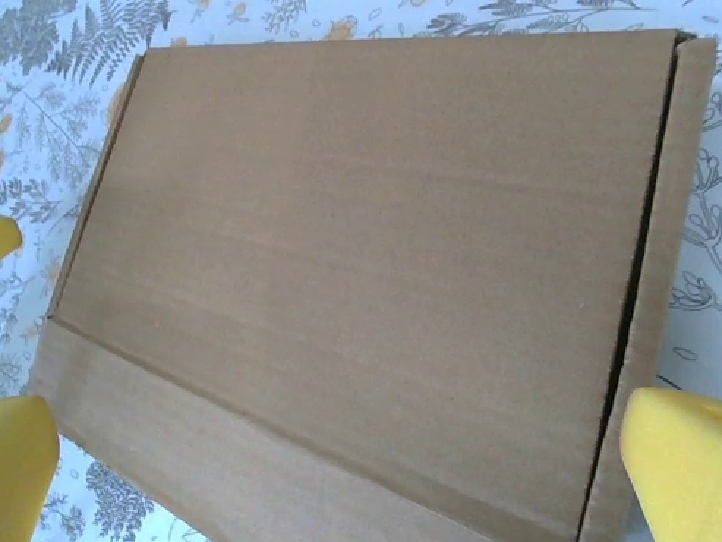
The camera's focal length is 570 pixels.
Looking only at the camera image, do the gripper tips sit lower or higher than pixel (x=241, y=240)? lower
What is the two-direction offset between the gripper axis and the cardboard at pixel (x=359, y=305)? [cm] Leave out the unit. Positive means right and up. +1, -5
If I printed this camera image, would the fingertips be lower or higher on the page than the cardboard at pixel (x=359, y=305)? lower
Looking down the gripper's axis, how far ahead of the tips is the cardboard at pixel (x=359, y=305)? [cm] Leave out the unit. 10
